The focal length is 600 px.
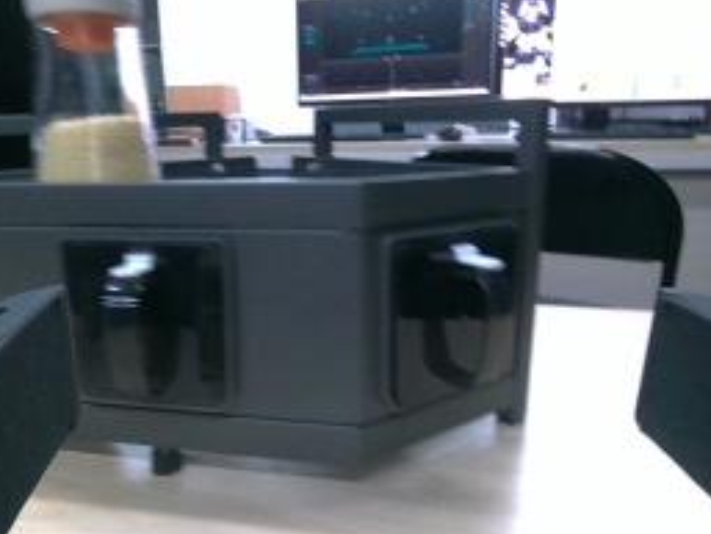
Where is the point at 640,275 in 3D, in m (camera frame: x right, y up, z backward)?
(0.498, -0.015, -1.106)

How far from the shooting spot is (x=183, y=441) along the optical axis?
0.280 meters

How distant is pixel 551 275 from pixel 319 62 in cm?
120.2

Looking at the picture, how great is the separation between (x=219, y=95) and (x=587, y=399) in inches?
141.38

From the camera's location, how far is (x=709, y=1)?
1700mm

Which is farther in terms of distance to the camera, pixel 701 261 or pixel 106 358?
pixel 701 261

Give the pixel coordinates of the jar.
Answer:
[81, 70]

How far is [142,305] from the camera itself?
243 mm

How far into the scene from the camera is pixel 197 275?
0.841 feet

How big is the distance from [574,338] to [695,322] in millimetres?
432

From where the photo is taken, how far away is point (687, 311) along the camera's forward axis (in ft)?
0.303

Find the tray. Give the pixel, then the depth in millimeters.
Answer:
[297, 300], 256 millimeters

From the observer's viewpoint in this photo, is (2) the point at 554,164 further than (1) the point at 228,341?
Yes

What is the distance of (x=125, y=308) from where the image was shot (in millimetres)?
240

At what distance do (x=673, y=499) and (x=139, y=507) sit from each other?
23.5 cm

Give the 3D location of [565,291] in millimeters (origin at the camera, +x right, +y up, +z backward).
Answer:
(394, -47, -1178)

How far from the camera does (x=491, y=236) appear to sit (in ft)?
0.937

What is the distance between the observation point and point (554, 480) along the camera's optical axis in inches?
11.39
